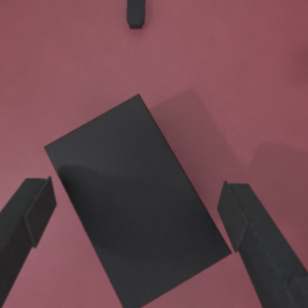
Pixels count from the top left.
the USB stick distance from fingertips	14.8 cm.
